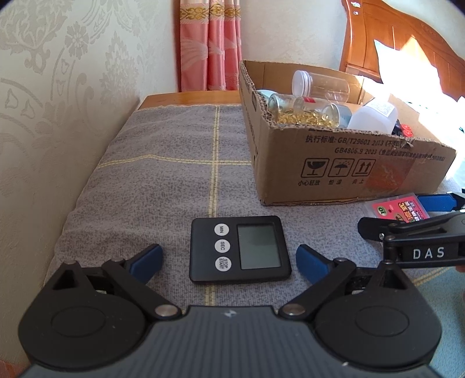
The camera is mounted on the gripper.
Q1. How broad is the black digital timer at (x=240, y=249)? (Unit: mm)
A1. 69mm, roughly.

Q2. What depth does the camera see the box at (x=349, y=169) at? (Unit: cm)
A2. The depth is 15.7cm.

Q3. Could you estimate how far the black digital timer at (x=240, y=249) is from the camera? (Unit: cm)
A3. It's roughly 15.0cm from the lens.

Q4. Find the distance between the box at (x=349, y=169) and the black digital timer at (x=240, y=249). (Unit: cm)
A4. Around 10.8cm, point to point.

